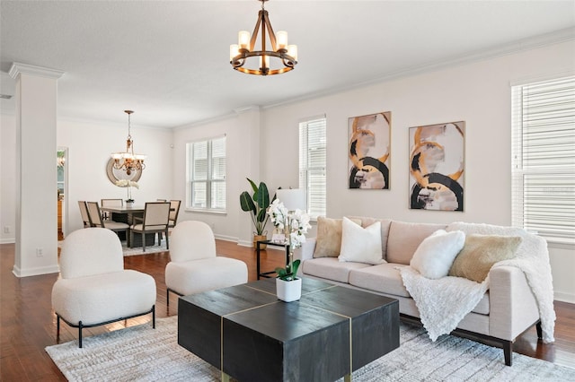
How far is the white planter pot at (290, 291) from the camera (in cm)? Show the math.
Opposite edges: (276, 290), (301, 290)
Actual size ≈ 17.4 cm
Size in the image = 301 - 276 = 25 px
Focal length ≈ 380 px
Depth = focal length × actual size / size in the image = 380 × 17.4 / 25 = 264.5 cm
